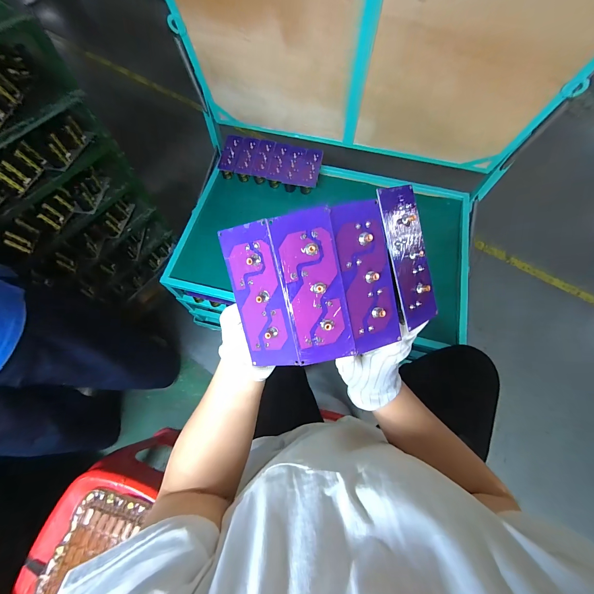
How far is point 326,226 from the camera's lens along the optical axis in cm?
24.4

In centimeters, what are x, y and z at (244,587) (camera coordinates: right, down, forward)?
(-3.2, 17.9, 17.3)

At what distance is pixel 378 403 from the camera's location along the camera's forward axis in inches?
12.82

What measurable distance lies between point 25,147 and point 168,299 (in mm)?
619

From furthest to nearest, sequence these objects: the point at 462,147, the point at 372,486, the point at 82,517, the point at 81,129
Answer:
the point at 462,147
the point at 81,129
the point at 82,517
the point at 372,486

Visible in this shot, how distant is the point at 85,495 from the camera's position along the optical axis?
0.604 m

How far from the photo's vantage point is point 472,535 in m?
0.203

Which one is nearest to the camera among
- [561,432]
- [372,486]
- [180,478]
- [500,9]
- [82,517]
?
[372,486]

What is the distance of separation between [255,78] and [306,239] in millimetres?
696

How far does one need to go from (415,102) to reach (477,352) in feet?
1.981

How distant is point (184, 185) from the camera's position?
7.580ft

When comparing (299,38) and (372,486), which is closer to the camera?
(372,486)

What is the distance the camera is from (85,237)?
820mm

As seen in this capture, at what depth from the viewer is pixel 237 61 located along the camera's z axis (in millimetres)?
679

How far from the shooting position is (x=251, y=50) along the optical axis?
2.111 ft

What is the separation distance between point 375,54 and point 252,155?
1.507 ft

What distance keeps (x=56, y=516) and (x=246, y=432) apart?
23.58 inches

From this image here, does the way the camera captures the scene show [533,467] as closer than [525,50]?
No

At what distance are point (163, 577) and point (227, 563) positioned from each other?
40mm

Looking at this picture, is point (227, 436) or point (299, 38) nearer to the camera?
point (227, 436)

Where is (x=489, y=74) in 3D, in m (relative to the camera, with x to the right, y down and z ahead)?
(0.399, -0.460, 0.579)

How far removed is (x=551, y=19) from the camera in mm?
477

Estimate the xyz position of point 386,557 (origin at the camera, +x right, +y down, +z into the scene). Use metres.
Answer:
(0.061, 0.178, 0.191)
